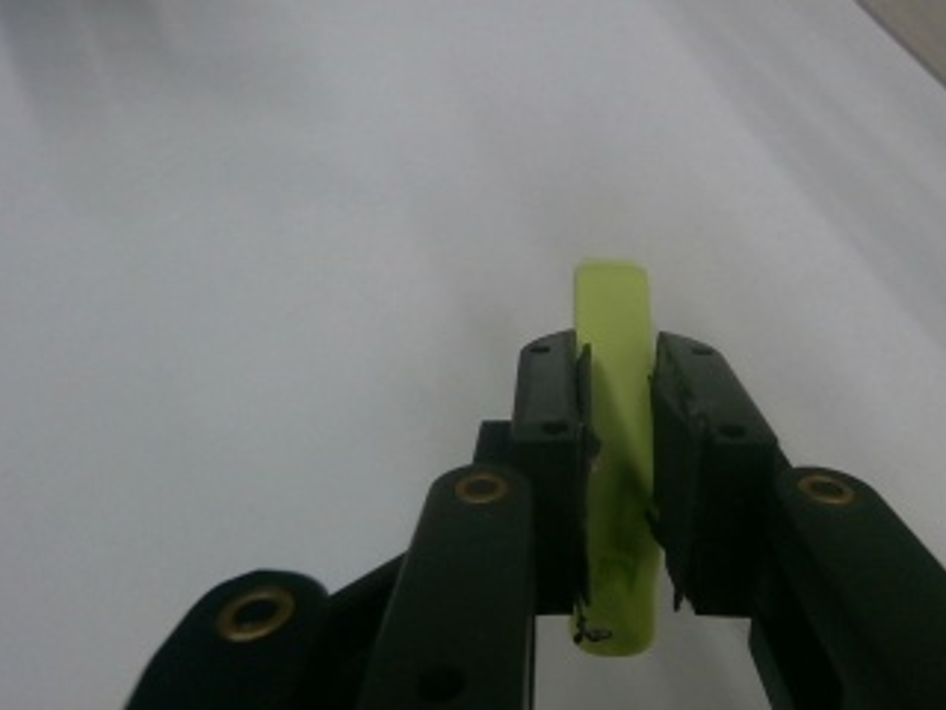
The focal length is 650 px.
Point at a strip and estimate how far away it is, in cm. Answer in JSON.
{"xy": [613, 445], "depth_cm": 8.9}
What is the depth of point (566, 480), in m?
0.074
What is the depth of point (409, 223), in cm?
16.8
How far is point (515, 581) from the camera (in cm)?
5.7
